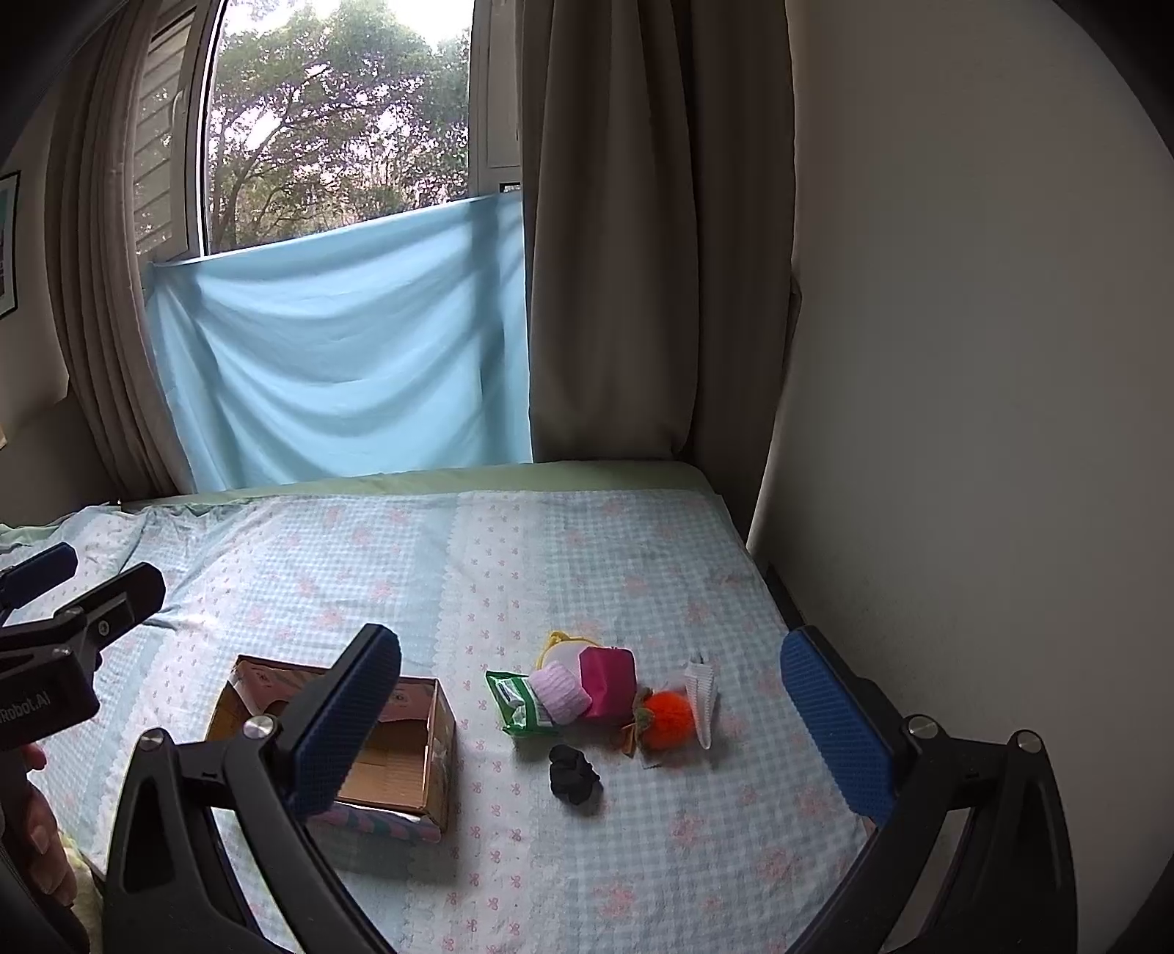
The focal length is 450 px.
Is the magenta fabric cube at pixel 607,683 less than 10 cm wide from edge to edge? Yes or no?

yes

How should the orange pom-pom at pixel 666,720 be displaced, using the camera's left/right, up/down and forward/back directions, so that it sits where the magenta fabric cube at pixel 607,683 is?

left 6.7 cm, up 3.2 cm, forward 4.6 cm

Given the location of the green foil packet at pixel 523,705, what camera-frame translation (left/right, up/down, forward/back) would bring the orange pom-pom at pixel 666,720 to it?

left 17.0 cm, up 0.7 cm, forward 3.0 cm

